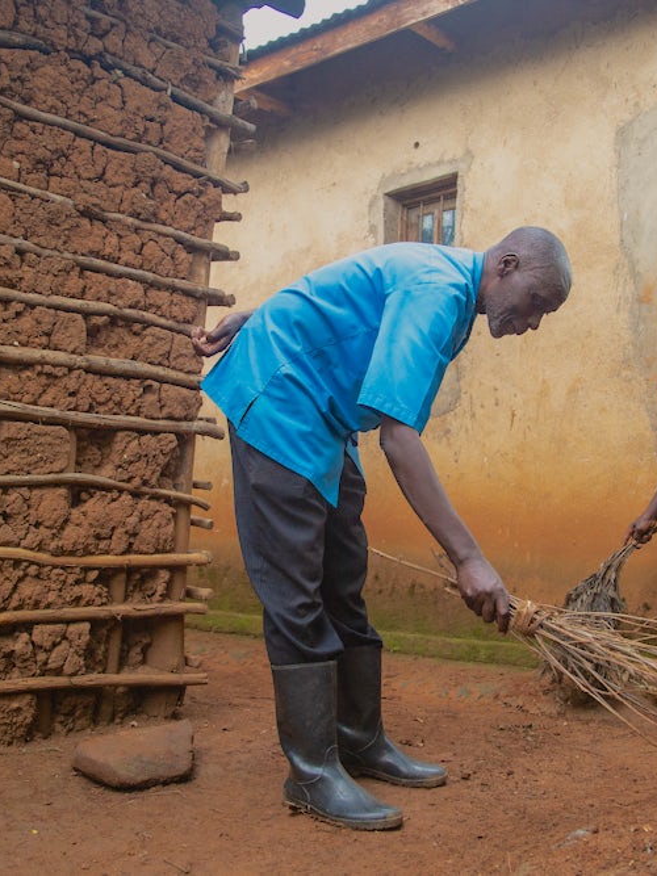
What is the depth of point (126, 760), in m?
2.797
